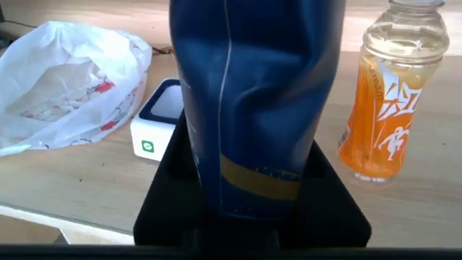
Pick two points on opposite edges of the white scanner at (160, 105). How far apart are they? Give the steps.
True span ≈ 12.6 cm
Endpoints: (139, 156), (173, 77)
Apparent span = √((173 − 139)² + (156 − 77)²) = 86 px
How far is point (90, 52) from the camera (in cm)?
59.5
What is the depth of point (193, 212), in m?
0.069
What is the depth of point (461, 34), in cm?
54.3
